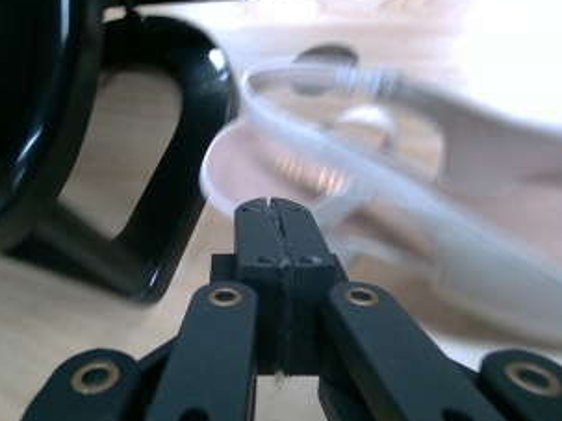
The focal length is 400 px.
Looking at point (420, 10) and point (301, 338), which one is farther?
point (420, 10)

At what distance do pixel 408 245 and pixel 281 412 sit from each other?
0.298ft

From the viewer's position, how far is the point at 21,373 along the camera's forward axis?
0.21 m

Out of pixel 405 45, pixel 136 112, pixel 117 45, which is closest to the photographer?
pixel 405 45

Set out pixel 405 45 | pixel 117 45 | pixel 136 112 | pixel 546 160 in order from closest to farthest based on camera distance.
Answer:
pixel 546 160, pixel 405 45, pixel 136 112, pixel 117 45

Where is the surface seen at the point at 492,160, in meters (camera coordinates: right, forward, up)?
(0.087, 0.177, 0.021)

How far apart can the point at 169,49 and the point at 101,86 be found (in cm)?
7.4

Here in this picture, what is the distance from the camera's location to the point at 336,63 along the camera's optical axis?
283 mm

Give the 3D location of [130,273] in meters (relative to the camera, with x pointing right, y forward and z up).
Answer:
(-0.077, 0.199, -0.032)

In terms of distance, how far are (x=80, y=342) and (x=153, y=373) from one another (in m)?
0.19

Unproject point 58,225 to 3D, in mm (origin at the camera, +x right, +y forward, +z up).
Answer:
(-91, 156, -6)

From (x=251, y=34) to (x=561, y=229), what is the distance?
0.25 metres

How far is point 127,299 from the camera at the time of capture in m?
0.22

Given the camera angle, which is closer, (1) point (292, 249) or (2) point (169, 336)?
(1) point (292, 249)

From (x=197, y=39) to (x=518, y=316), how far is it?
0.920 ft

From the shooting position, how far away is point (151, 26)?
340 mm

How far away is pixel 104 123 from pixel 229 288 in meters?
0.29

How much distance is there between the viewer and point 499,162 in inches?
7.03

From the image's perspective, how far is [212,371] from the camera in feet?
0.18

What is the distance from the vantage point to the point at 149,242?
22.6cm

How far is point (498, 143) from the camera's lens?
17.1 centimetres

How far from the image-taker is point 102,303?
22.6 cm

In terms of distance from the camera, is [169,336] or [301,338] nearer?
[301,338]
